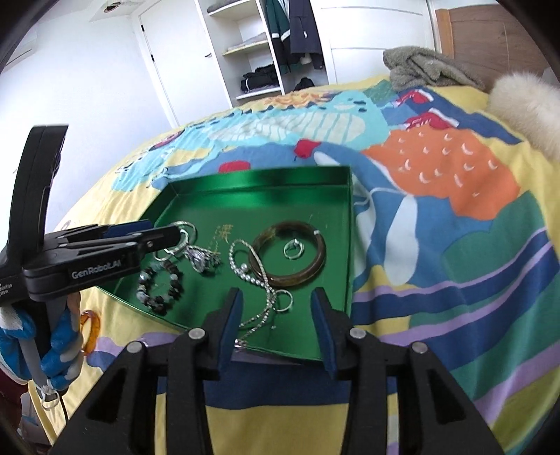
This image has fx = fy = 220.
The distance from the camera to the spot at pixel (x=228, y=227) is 265 mm.
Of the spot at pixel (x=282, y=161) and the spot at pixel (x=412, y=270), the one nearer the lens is the spot at pixel (x=412, y=270).
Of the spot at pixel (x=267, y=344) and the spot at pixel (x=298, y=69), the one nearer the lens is the spot at pixel (x=267, y=344).
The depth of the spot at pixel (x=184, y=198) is 342 mm.
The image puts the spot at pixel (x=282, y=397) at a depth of 126 mm.
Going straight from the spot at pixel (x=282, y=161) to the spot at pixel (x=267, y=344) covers 272 mm.
